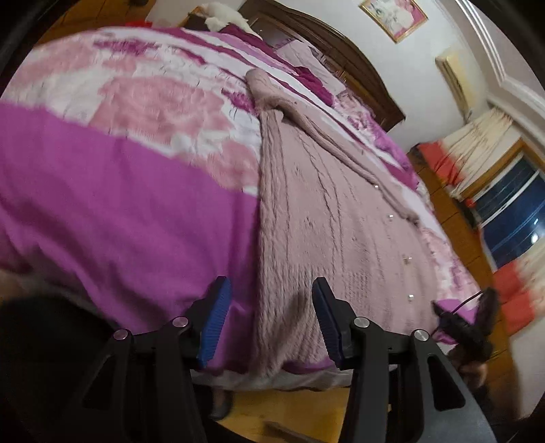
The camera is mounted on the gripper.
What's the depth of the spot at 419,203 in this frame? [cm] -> 65.2 cm
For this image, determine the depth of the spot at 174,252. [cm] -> 9.2 cm
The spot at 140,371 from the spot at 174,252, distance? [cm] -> 5.8 cm
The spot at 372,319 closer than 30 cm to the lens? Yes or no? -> yes
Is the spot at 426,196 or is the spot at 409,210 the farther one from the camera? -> the spot at 426,196
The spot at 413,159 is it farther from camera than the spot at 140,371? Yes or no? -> yes
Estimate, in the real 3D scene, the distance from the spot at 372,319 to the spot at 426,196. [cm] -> 115.6 cm
